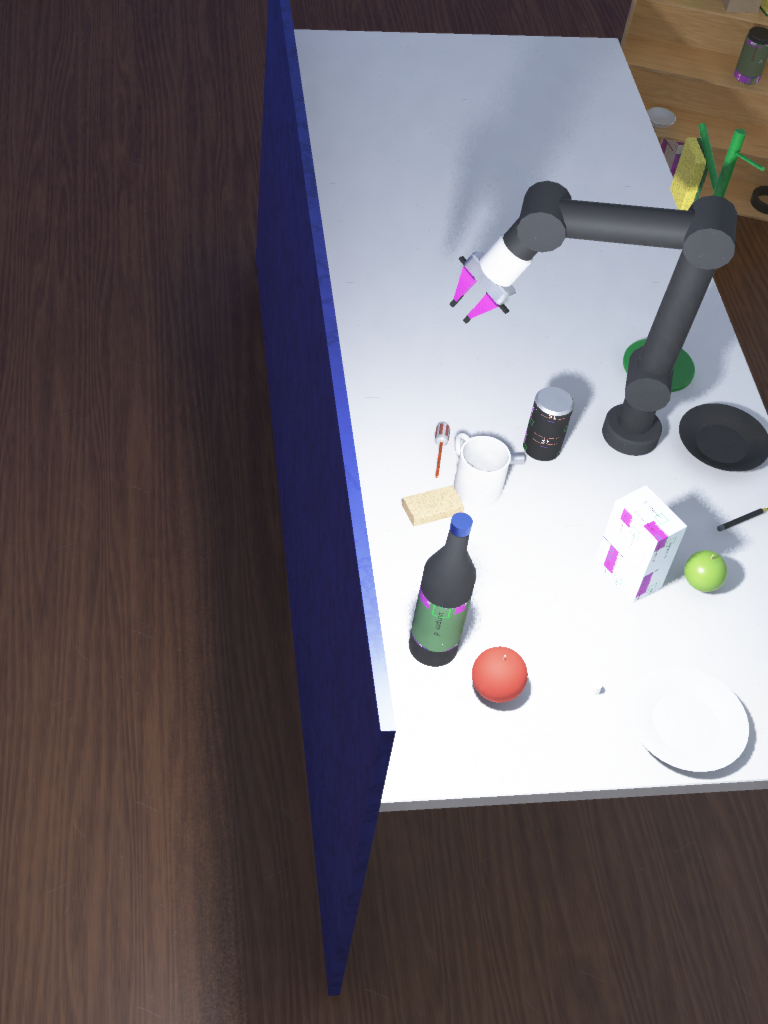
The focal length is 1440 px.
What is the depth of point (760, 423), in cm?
254.7
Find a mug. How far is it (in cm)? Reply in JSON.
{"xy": [480, 469], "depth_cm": 242.7}
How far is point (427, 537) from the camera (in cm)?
232.6
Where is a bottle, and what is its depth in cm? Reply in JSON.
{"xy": [444, 597], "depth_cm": 203.2}
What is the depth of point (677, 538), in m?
2.20
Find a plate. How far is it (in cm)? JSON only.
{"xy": [688, 719], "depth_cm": 214.7}
